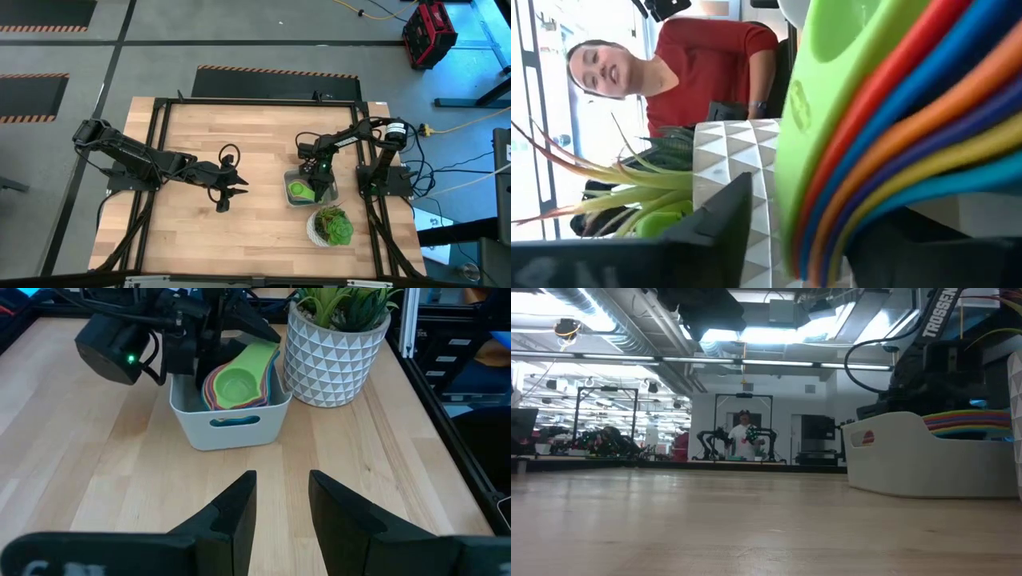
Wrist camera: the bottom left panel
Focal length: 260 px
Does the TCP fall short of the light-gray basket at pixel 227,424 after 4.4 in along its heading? Yep
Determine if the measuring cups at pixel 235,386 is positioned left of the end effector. Yep
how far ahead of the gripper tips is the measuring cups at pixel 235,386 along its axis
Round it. 9 in
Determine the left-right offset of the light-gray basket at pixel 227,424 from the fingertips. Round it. 2 in left
